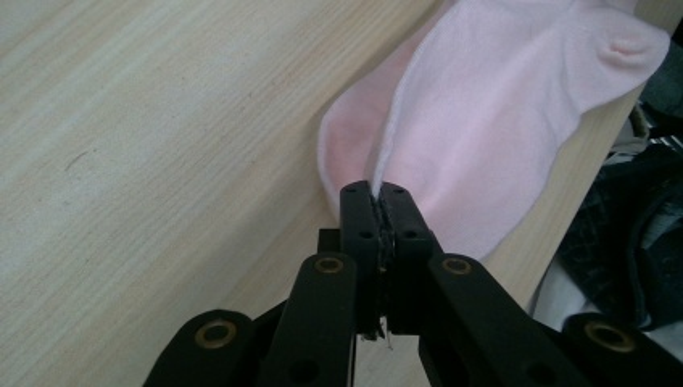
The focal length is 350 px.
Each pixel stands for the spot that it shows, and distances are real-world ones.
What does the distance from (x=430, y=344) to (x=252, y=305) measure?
78mm

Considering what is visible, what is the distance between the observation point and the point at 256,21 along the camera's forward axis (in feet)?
0.502

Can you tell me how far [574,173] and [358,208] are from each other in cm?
14.9

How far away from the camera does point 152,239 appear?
0.127 metres

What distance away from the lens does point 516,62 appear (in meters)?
0.155

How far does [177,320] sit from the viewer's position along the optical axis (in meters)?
0.124

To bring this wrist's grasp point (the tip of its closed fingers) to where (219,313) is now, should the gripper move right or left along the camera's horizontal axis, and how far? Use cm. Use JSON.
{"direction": "left", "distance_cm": 3.1}

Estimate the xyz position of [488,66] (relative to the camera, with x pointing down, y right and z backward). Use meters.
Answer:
(-0.055, 0.064, -0.152)

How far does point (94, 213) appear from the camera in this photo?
0.124 m

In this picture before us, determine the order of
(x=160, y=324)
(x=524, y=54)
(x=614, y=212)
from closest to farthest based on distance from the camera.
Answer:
(x=160, y=324) → (x=524, y=54) → (x=614, y=212)

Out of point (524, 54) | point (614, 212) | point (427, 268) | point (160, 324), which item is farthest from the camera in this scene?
point (614, 212)

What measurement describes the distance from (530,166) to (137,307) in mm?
158

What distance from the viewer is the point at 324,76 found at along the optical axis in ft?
0.512

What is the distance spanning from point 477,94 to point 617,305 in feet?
0.508

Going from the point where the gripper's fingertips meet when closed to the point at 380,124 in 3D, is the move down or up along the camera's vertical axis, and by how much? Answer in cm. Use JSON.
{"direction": "up", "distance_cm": 3.5}

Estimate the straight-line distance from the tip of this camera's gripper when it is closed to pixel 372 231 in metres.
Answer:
0.030

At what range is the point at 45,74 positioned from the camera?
12.9 cm

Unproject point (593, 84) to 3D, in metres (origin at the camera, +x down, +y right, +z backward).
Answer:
(-0.053, 0.121, -0.167)

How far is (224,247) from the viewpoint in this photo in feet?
0.436

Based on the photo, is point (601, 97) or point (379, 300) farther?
point (601, 97)

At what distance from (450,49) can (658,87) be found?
0.564ft

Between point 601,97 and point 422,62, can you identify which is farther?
point 601,97

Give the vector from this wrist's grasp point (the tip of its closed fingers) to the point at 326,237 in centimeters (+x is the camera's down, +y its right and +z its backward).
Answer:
(0.4, -1.4, 2.3)

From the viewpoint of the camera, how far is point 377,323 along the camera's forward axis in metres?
0.083

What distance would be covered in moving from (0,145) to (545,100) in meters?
0.215

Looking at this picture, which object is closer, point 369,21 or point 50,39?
point 50,39

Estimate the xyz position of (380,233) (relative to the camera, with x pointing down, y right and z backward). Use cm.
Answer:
(1.0, 1.0, -8.9)
